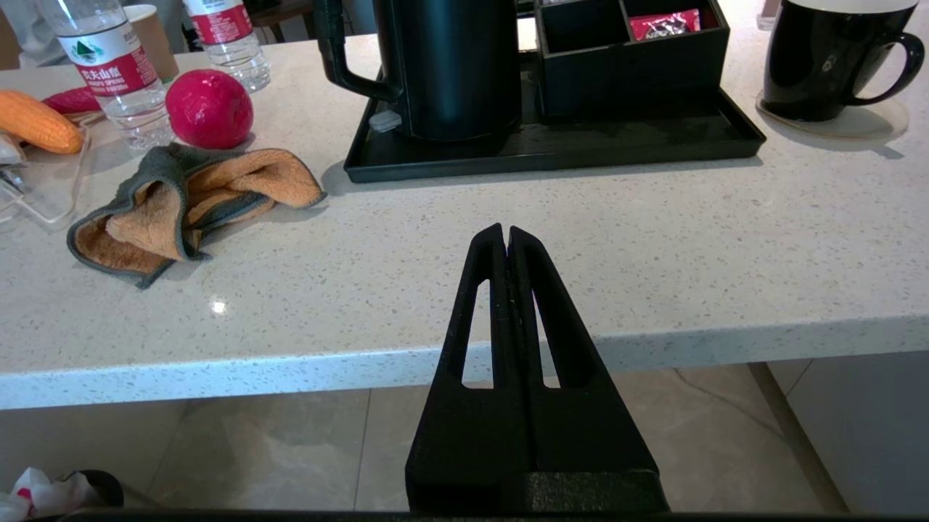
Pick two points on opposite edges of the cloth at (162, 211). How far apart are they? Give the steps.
Physical span ≈ 19.5 cm
Edges: (74, 255), (284, 151)
Span in pixels = sqrt((284 - 74)^2 + (255 - 151)^2) = 234 px
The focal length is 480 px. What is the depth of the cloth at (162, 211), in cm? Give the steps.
Depth = focal length * physical span / span in pixels = 480 * 19.5 / 234 = 40.0 cm
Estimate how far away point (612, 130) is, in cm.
45.2
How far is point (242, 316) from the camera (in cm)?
32.8
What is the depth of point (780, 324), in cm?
28.0
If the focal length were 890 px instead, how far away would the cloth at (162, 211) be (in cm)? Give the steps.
Depth = focal length * physical span / span in pixels = 890 * 19.5 / 234 = 74.2 cm
